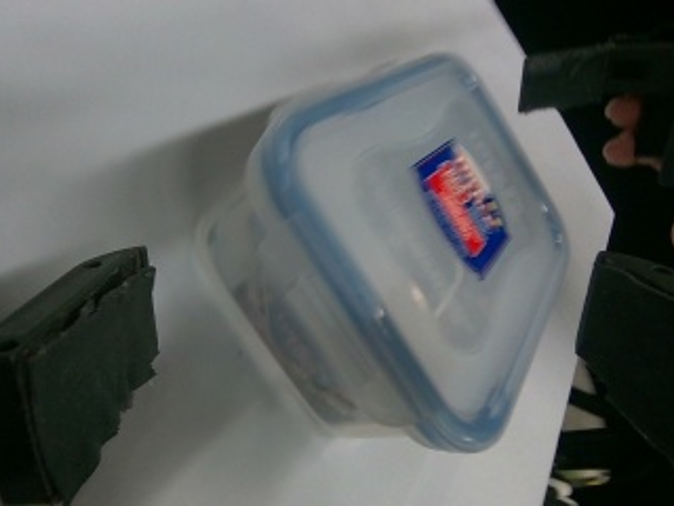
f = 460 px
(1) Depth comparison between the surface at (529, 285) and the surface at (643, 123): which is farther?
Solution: The surface at (643, 123) sits farther back.
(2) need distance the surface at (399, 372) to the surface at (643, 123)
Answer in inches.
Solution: 7.1 in or so.
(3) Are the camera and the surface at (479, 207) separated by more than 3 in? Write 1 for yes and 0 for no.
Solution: 1
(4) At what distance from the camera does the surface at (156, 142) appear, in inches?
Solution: The camera is 5.2 in from the surface at (156, 142).
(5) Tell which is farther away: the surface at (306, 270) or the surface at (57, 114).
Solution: It's the surface at (57, 114).
